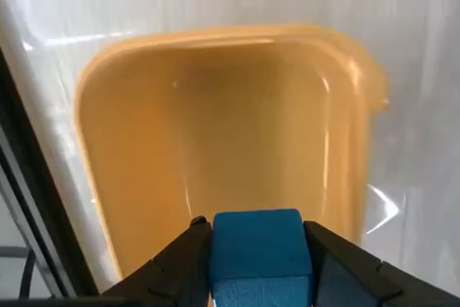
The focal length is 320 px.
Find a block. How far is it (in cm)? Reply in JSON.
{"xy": [259, 261], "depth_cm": 9.0}
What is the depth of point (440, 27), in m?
0.13
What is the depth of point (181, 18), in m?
0.15
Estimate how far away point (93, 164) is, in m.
0.13
